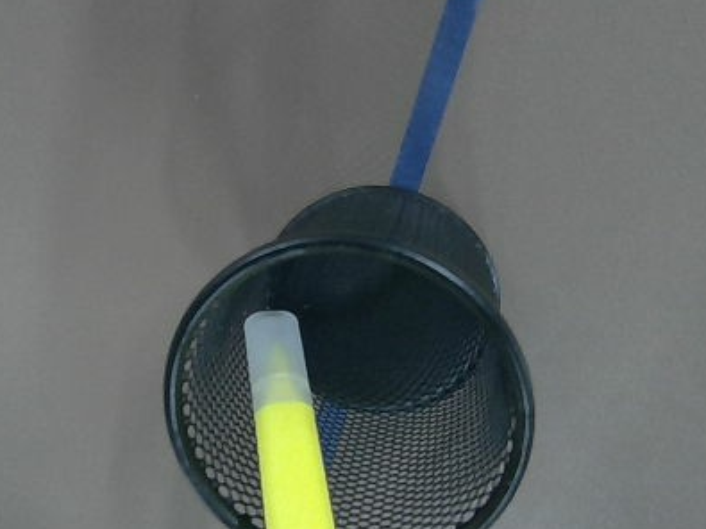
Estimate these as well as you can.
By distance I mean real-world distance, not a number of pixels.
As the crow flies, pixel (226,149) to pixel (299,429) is five inches.
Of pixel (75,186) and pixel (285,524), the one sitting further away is pixel (75,186).
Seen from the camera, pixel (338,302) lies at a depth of eleven inches.
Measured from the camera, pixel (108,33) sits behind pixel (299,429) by three inches.
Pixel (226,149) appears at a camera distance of eleven inches.
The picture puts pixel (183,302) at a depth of twelve inches.
